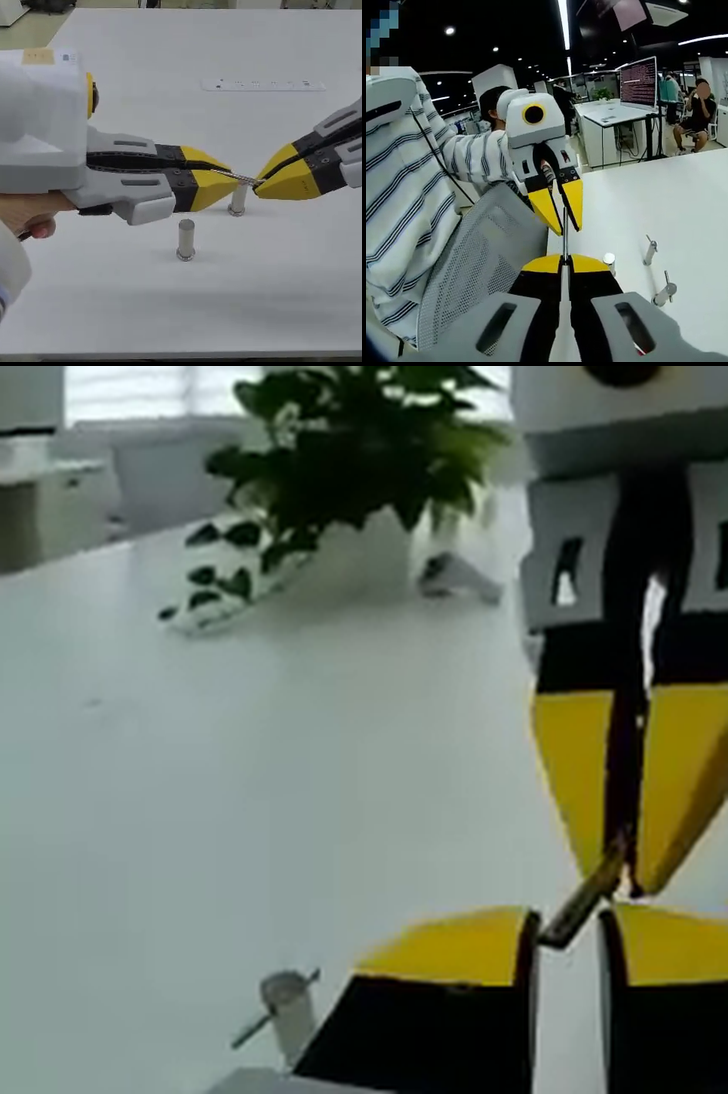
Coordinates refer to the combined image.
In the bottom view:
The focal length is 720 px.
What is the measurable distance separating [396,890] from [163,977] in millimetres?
146

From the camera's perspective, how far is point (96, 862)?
1.450ft

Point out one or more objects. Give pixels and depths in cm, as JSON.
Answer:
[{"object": "potted plant", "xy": [348, 448], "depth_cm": 87.3}]

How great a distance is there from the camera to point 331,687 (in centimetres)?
68.8

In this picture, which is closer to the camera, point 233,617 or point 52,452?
point 233,617

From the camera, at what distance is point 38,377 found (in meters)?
3.96

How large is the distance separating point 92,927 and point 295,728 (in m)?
0.28

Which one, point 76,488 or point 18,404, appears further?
point 18,404

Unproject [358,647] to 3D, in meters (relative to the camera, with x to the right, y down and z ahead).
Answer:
(-0.006, -0.090, 0.787)

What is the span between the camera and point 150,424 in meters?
3.50

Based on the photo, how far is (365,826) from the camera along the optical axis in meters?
0.48

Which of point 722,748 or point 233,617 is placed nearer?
point 722,748

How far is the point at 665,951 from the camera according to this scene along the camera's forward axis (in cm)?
9.5

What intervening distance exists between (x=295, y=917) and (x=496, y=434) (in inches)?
27.11

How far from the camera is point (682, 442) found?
0.17 m

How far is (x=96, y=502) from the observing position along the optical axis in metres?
3.19

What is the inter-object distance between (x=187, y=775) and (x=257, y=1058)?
27.5 cm

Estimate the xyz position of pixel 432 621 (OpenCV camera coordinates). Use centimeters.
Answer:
(8.5, -13.5, 87.5)
